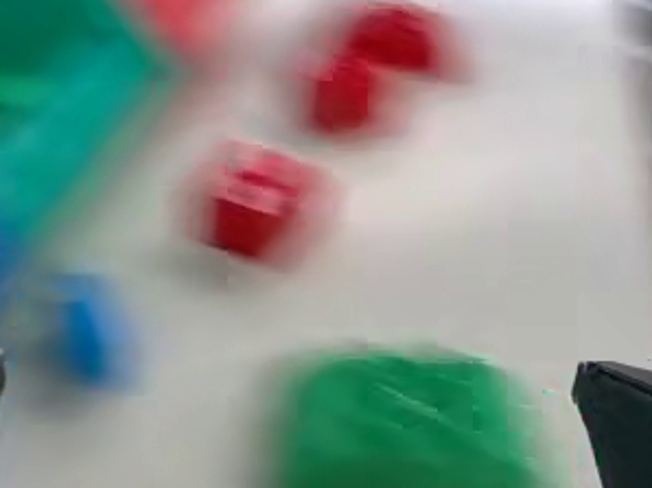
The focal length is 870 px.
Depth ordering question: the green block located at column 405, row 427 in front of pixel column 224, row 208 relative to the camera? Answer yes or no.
Yes
